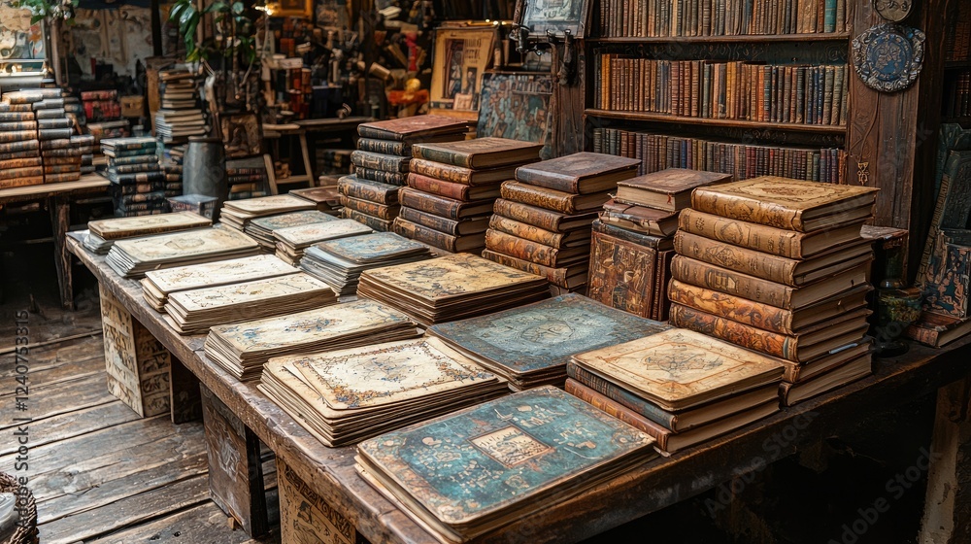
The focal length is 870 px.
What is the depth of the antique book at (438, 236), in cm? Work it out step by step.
Endpoints: (393, 228), (485, 244)
Physical size ~ 34.4 cm
Size in the image = sqrt((485 - 393)**2 + (244 - 228)**2) = 93 px
Distance = focal length * physical size / size in the image = 870 * 34.4 / 93 = 321.8 cm
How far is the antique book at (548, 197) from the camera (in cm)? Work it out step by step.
Endpoints: (499, 191), (604, 203)
Physical size ~ 33.7 cm
Size in the image = sqrt((604 - 499)**2 + (203 - 191)**2) = 106 px
Distance = focal length * physical size / size in the image = 870 * 33.7 / 106 = 276.6 cm
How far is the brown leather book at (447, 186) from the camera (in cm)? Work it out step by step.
Endpoints: (407, 183), (499, 194)
Physical size ~ 33.5 cm
Size in the image = sqrt((499 - 407)**2 + (194 - 183)**2) = 93 px
Distance = focal length * physical size / size in the image = 870 * 33.5 / 93 = 313.4 cm
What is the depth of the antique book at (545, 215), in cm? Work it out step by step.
Endpoints: (493, 210), (590, 224)
Physical size ~ 31.2 cm
Size in the image = sqrt((590 - 493)**2 + (224 - 210)**2) = 98 px
Distance = focal length * physical size / size in the image = 870 * 31.2 / 98 = 277.0 cm
